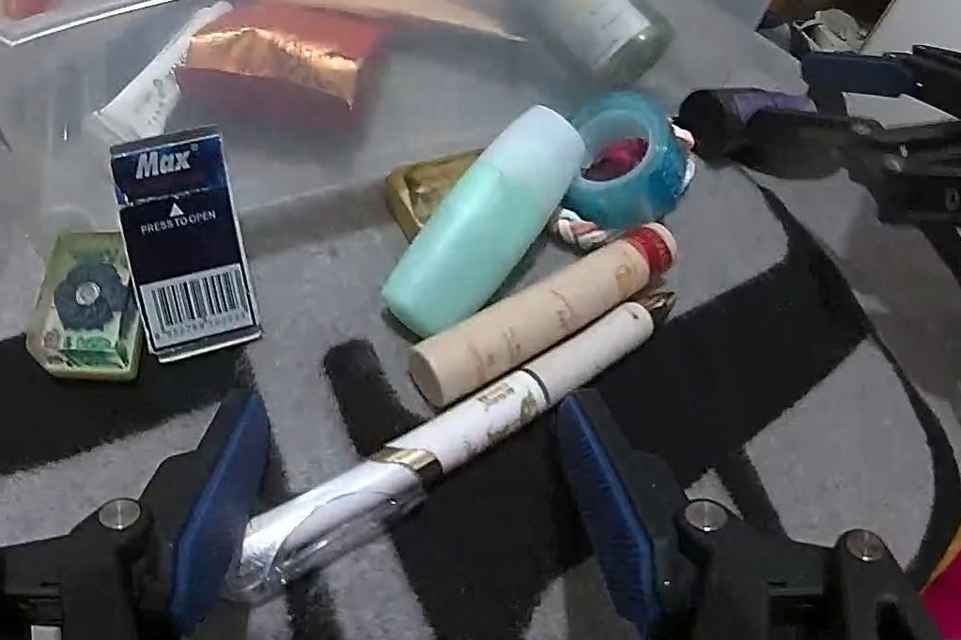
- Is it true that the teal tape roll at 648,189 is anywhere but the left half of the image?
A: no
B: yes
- B
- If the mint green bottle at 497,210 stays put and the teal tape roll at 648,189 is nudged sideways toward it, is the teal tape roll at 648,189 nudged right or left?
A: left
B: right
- A
